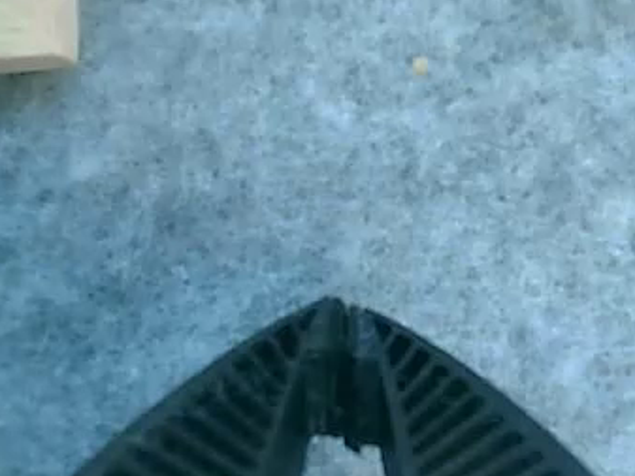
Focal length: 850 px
Prompt: Depth of the point at (121,238) from the viewer?
Response: Approximately 14 cm.

Prompt: What's the camera depth reading for the point at (113,179)?
Response: Approximately 14 cm.

Prompt: Tell me the distance from the camera to the point at (78,55).
Response: Approximately 14 cm.

Prompt: How far apart, point to point, are the point at (421,251) and the point at (121,238)?
Response: Approximately 5 cm.

Prompt: Depth check: is the point at (311,386) in front of the point at (421,251) from the camera's point of view? Reply YES or NO.
Response: YES.

Prompt: So how far away from us is the point at (208,134) in this picture?
Response: Approximately 14 cm.

Prompt: How far apart are the point at (208,134) and the point at (311,386) in real space, point to point?
Response: Approximately 5 cm.

Prompt: What's the depth of the point at (588,422) in this frame?
Response: Approximately 13 cm.

